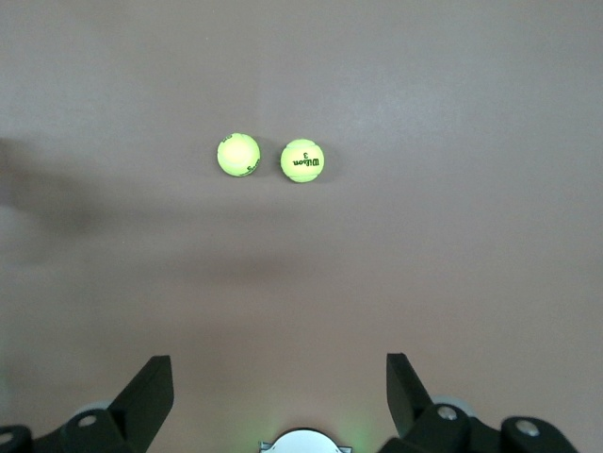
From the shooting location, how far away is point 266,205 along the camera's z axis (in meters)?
0.63

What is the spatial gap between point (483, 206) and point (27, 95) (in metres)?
0.79

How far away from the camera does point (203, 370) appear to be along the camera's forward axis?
69.9 centimetres

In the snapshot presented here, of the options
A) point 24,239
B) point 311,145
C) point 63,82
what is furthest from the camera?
point 24,239

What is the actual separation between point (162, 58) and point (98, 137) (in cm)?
17.4

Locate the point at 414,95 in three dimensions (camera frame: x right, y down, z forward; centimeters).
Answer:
(17.8, -21.3, 58.7)

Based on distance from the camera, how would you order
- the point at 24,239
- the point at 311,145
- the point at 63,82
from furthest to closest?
the point at 24,239 → the point at 63,82 → the point at 311,145

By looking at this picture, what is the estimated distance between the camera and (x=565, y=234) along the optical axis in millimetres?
619

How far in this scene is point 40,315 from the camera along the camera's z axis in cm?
68.9

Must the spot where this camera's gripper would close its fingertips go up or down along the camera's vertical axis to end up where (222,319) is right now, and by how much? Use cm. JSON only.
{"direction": "down", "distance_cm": 11.0}

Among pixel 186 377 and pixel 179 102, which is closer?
pixel 179 102

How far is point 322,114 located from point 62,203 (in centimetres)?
48.4

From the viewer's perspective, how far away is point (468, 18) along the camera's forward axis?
1.837ft

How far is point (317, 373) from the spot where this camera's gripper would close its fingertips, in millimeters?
570

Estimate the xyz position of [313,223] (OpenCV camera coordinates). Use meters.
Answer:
(0.017, -0.008, 0.636)

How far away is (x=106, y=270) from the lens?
0.67m

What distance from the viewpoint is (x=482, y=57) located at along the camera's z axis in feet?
1.87

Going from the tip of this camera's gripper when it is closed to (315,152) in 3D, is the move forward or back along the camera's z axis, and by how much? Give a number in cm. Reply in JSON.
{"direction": "forward", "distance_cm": 39.6}

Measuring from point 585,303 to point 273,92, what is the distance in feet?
2.15

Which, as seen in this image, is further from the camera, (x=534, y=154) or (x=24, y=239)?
(x=24, y=239)

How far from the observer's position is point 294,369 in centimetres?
69.1

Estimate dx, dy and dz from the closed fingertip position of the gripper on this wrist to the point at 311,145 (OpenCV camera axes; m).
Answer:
(0.023, -0.186, 0.398)

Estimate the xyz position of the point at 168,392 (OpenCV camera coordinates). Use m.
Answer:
(-0.055, 0.066, 0.147)

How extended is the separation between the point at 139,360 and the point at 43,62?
55.0 cm

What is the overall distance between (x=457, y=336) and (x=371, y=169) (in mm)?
345

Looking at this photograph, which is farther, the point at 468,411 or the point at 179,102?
the point at 468,411

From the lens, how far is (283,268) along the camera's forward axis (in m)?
0.65
